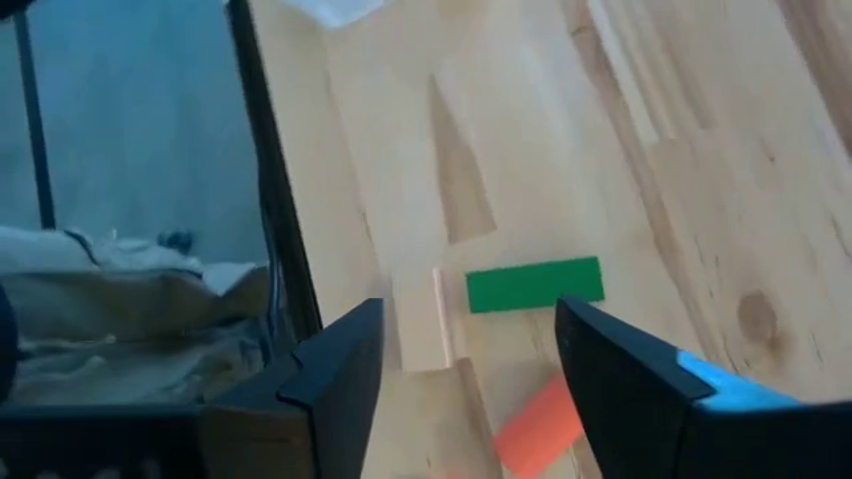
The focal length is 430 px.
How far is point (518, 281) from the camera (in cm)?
24.9
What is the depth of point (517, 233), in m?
0.265
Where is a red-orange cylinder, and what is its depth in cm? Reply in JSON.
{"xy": [541, 425], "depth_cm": 22.7}
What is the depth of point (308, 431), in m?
0.058
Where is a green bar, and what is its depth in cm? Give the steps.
Location: (534, 285)
Endpoints: (469, 293), (601, 278)
Span in the image = sqrt((601 - 469)**2 + (293 - 278)**2) = 133 px
Actual span ~ 7.5 cm
Distance from the camera = focal length * actual span / span in the image = 430 * 7.5 / 133 = 24.2 cm
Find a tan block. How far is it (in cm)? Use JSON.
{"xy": [422, 319], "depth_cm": 26.4}
